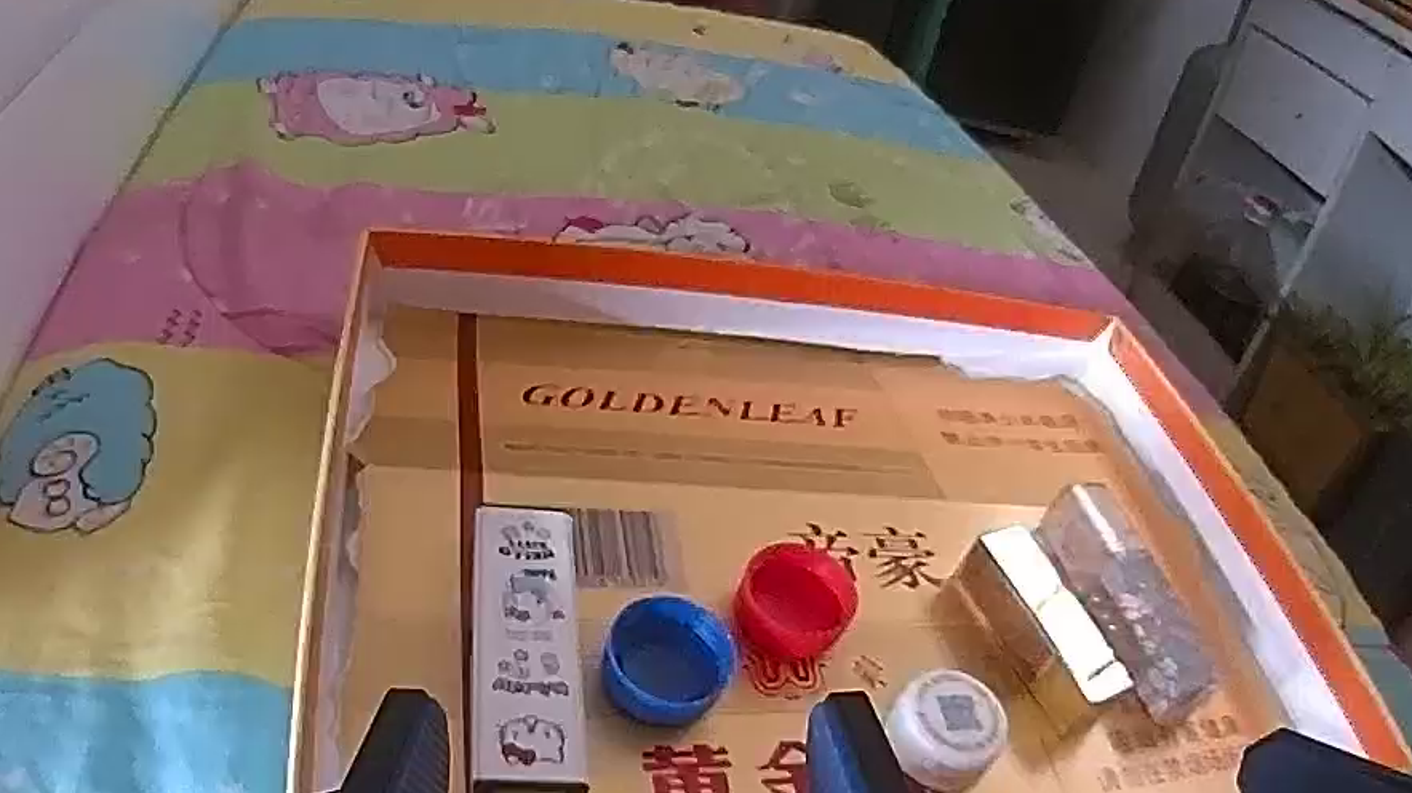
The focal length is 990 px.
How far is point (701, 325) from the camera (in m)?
0.346
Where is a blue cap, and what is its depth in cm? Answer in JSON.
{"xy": [666, 665], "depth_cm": 23.1}
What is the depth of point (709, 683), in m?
0.228
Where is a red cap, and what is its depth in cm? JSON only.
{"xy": [798, 593], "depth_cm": 25.4}
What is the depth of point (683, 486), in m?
0.279
